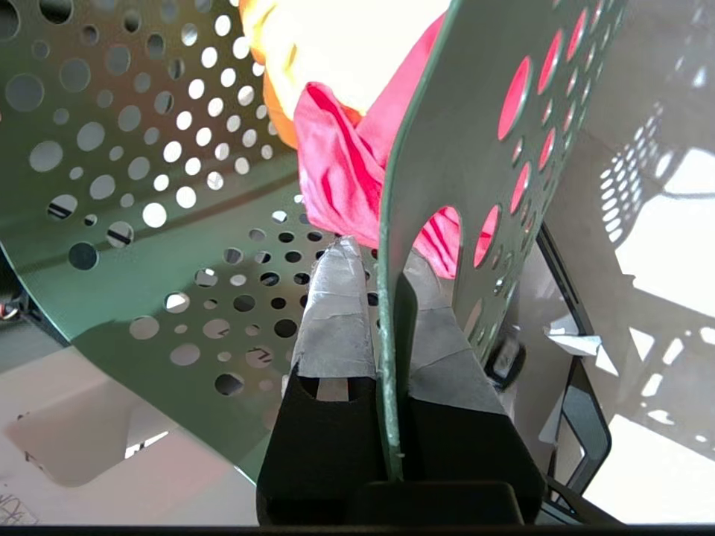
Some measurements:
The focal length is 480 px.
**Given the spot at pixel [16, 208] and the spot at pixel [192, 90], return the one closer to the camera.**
The spot at pixel [16, 208]

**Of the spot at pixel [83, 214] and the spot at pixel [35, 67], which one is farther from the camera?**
The spot at pixel [83, 214]

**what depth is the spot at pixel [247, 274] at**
0.303 metres

